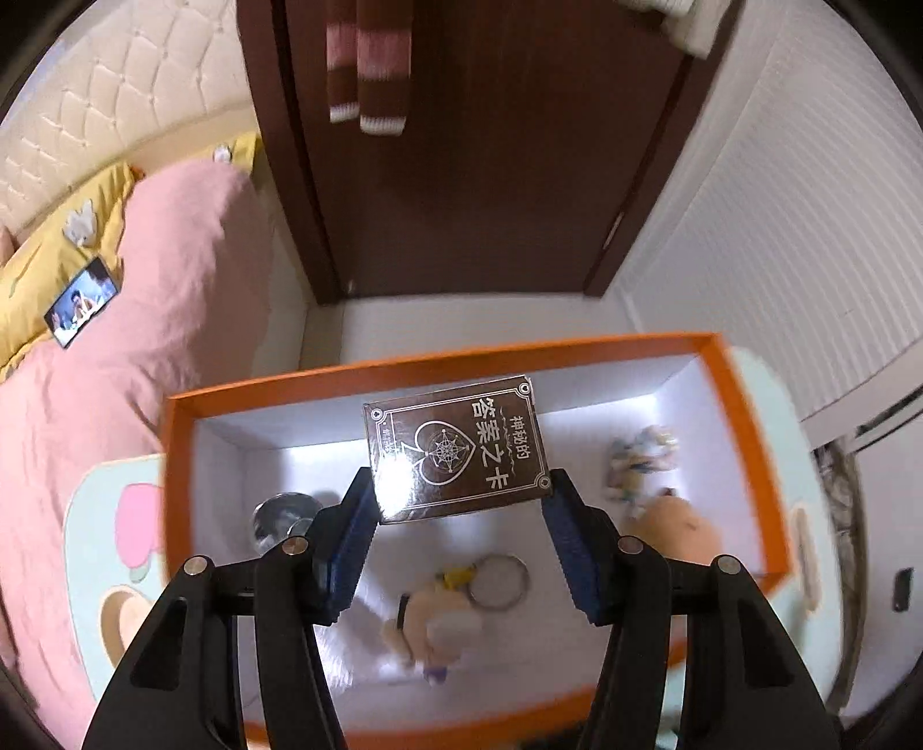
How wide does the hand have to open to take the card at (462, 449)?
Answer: Around 4.9 centimetres across.
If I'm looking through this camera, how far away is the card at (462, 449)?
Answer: 9.8 centimetres, roughly.
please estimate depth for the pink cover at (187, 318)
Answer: Close to 32.7 centimetres.
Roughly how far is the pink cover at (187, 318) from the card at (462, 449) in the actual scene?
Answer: Estimated: 41.0 centimetres.
